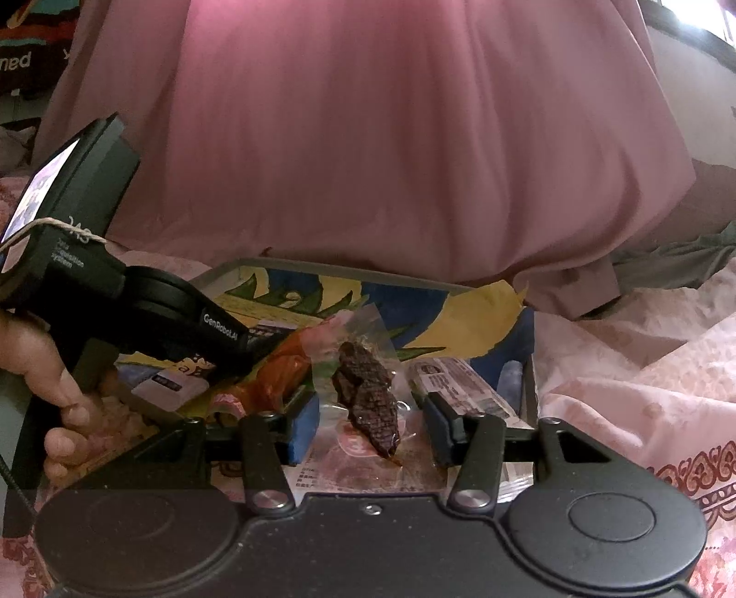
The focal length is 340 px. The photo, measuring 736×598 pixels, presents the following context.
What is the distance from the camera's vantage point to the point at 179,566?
3.5cm

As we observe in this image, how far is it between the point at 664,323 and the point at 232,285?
0.53m

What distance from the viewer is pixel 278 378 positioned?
20.9 centimetres

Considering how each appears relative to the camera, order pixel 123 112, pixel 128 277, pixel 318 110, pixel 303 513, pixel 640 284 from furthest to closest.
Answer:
pixel 123 112 → pixel 318 110 → pixel 640 284 → pixel 128 277 → pixel 303 513

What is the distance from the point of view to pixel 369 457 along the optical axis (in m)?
0.13

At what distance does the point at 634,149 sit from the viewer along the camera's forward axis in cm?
27.0

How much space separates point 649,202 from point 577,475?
1.285ft

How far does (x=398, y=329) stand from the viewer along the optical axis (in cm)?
34.9

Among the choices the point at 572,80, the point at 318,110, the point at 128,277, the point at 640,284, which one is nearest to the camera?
the point at 128,277

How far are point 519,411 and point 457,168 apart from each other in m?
0.29

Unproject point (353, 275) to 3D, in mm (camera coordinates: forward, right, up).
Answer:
(404, -23, 50)

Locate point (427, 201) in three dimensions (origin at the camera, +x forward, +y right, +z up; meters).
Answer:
(0.430, 0.071, 0.153)

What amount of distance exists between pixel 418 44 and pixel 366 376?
1.366ft

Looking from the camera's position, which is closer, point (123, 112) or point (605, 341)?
point (605, 341)

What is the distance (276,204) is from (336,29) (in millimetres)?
331

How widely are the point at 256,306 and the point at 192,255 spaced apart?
21.7 cm

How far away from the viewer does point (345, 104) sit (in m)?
0.46

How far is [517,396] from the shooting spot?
0.723ft

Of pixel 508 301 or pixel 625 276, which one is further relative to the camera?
pixel 625 276

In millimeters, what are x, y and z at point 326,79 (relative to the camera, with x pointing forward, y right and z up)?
(459, -76, 388)

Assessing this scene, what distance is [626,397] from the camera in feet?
0.58

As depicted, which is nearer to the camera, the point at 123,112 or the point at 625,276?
the point at 625,276

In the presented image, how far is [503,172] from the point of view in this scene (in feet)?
1.17
